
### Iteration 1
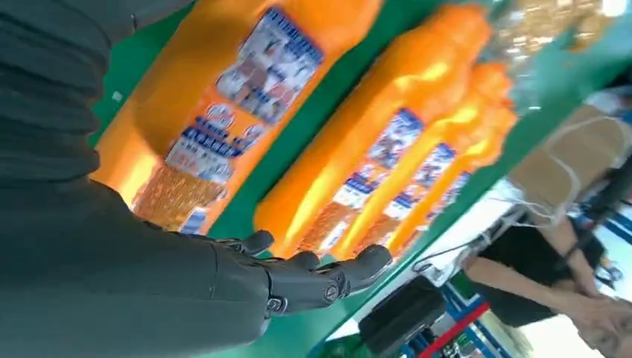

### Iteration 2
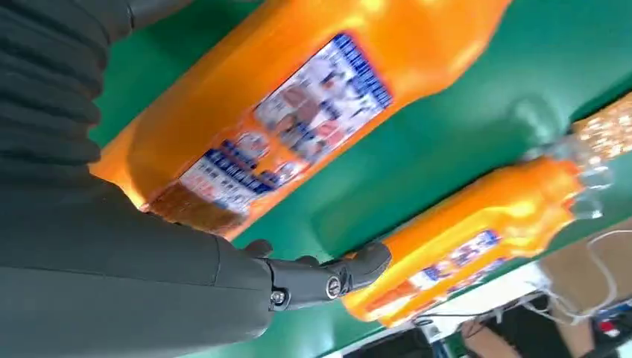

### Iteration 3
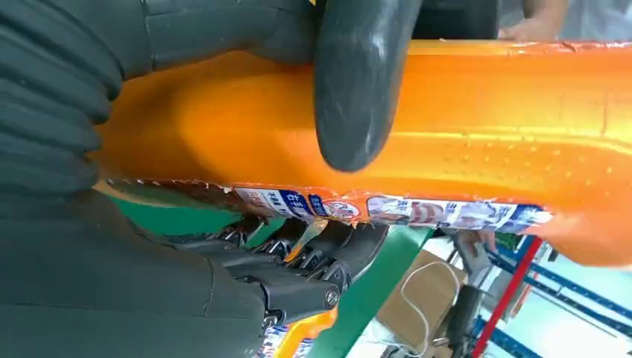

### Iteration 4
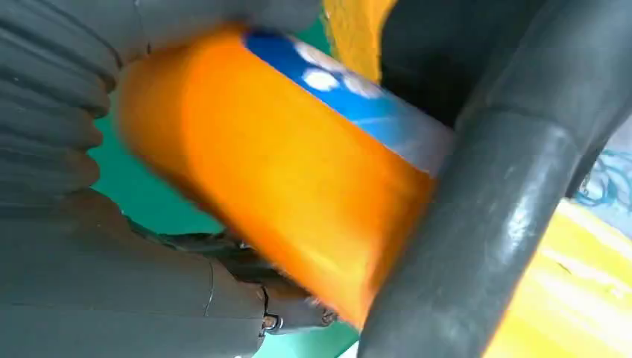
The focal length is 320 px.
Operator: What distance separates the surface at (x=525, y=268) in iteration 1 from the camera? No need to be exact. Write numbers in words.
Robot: One hundred eight centimetres
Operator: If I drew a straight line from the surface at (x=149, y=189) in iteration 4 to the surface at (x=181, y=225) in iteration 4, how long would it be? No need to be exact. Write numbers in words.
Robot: Five centimetres
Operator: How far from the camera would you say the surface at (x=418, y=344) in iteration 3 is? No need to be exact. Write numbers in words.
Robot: Seventy-one centimetres
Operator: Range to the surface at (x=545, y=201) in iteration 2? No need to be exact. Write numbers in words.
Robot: Thirty-one centimetres
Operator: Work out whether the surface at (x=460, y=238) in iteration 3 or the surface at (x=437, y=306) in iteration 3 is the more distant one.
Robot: The surface at (x=460, y=238) in iteration 3
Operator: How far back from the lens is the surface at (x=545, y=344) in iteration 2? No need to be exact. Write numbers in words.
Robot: Ninety-five centimetres
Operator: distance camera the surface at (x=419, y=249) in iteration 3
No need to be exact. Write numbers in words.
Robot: Seventy-nine centimetres
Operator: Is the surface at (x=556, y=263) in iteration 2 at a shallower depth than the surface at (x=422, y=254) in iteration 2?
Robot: No
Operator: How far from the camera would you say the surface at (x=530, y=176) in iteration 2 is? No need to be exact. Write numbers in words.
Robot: Thirty-one centimetres
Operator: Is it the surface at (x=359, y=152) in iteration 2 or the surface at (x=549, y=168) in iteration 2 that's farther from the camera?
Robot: The surface at (x=549, y=168) in iteration 2
